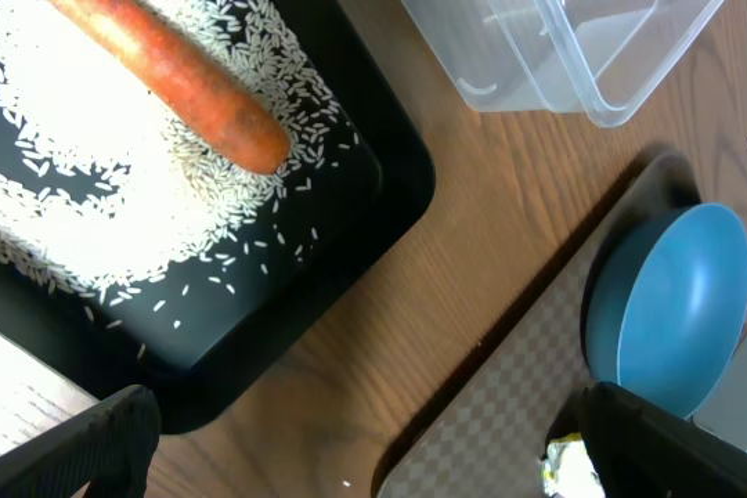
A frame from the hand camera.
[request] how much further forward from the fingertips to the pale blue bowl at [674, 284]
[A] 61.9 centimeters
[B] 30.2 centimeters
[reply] B
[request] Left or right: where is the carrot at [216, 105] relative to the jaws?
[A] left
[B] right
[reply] A
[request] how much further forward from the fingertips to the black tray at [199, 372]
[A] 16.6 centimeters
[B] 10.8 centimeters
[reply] B
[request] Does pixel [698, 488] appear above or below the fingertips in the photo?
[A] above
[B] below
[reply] B
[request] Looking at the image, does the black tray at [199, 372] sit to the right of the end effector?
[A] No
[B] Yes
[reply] A
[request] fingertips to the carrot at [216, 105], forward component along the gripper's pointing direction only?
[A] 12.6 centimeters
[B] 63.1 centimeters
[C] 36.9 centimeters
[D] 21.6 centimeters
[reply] A
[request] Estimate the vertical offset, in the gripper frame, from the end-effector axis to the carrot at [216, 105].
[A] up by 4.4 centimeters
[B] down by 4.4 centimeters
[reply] A
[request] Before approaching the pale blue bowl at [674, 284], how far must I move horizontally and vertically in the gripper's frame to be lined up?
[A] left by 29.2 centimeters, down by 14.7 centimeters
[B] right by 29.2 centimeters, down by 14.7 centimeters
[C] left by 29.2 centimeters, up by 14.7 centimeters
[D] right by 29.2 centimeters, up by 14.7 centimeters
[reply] B
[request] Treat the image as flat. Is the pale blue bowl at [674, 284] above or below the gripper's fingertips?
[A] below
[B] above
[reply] B
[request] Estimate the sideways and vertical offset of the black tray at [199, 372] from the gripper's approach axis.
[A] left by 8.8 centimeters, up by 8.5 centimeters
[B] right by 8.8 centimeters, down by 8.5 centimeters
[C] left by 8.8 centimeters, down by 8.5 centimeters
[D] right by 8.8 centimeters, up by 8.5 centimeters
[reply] C
